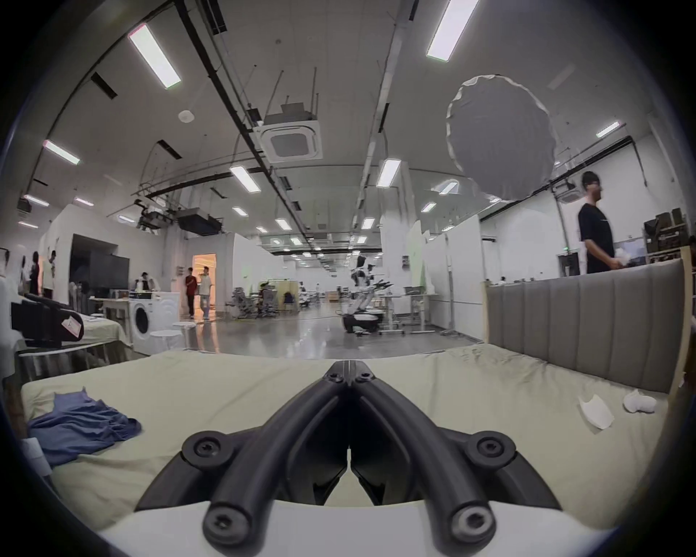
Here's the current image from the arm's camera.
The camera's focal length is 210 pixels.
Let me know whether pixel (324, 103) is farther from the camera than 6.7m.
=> No
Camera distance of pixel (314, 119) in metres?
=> I'd say 2.58m.
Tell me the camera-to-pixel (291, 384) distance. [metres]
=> 0.71m, roughly.
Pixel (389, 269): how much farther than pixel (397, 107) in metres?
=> Estimated 2.54m.
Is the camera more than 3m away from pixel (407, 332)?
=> Yes
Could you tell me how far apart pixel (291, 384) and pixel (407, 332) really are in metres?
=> They're about 3.50m apart.
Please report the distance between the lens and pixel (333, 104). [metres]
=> 3.76m from the camera.
